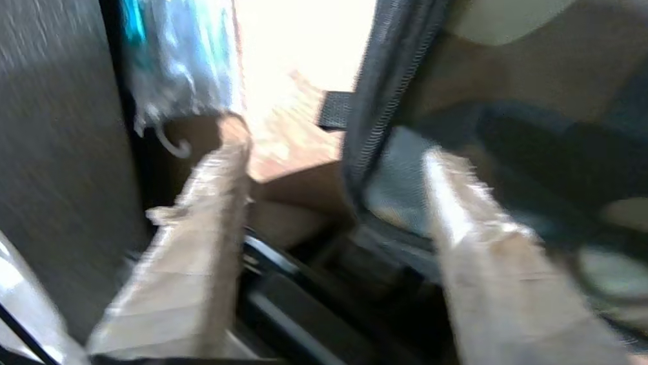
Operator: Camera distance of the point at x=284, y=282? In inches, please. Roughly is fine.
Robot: 13 inches
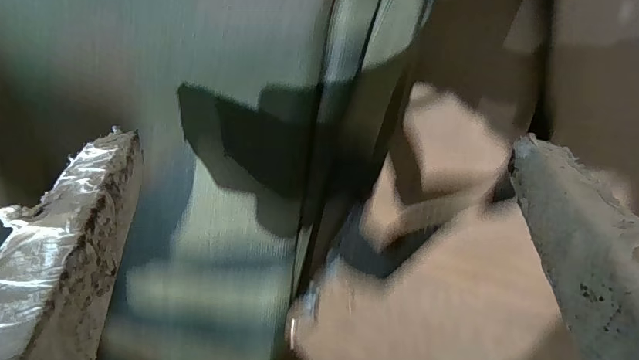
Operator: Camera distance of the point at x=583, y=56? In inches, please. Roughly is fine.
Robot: 11 inches
